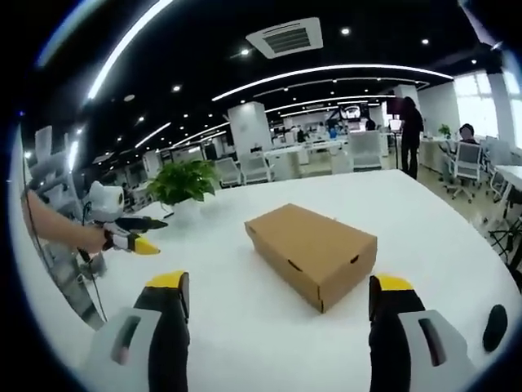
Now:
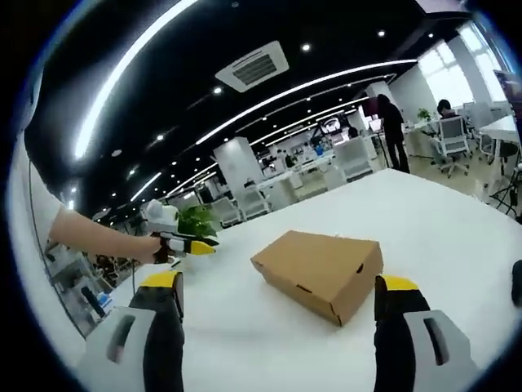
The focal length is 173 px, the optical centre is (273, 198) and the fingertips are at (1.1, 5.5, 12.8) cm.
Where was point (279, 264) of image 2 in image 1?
[273, 234]
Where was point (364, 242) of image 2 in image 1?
[363, 234]
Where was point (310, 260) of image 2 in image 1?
[305, 237]
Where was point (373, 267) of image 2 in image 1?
[366, 261]
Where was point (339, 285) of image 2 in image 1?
[330, 270]
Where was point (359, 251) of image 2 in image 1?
[356, 241]
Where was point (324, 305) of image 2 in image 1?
[310, 287]
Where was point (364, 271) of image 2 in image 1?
[358, 263]
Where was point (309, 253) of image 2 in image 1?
[305, 230]
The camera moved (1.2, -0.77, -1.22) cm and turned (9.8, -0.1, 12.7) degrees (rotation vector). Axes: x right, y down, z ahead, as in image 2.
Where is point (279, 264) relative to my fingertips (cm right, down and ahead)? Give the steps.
In image 1: (273, 234)
Lens distortion: small
Without the rotation = (273, 234) rotated by (-9.8, 0.1, -12.7) degrees = (285, 265)
Parallax in x = 285 − 279 = 6 px, too small to triangulate
Depth by eye ≈ 36.9 cm
Right of the camera ≈ 1.3 cm
Down from the camera ≈ 14.7 cm
From the fingertips = (right, down, depth) − fingertips = (1.3, 14.7, 36.9) − (1.1, 5.5, 12.8) = (0.2, 9.2, 24.1) cm
Is that point where the fingertips would close? no
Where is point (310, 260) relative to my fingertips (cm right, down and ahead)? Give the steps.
In image 1: (305, 237)
Lens distortion: small
Without the rotation = (305, 237) rotated by (-9.8, 0.1, -12.7) degrees = (319, 261)
Parallax in x = 319 − 310 = 9 px, too small to triangulate
Depth by eye ≈ 33.1 cm
Right of the camera ≈ 7.5 cm
Down from the camera ≈ 12.5 cm
From the fingertips = (right, down, depth) − fingertips = (7.5, 12.5, 33.1) − (1.1, 5.5, 12.8) = (6.4, 7.0, 20.3) cm
Is that point where the fingertips would close? no
